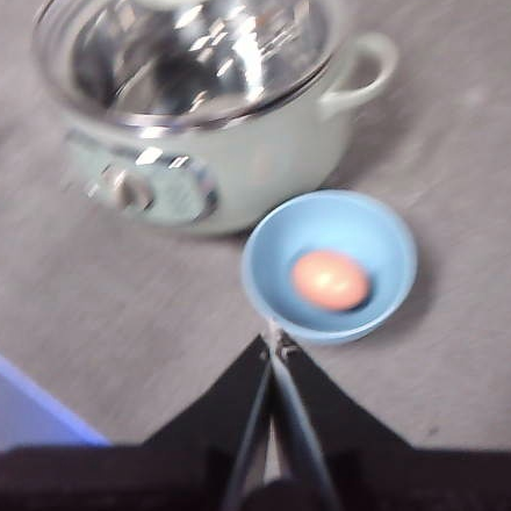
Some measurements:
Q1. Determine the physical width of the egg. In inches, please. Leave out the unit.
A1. 2.4

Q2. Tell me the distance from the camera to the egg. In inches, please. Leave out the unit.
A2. 15.4

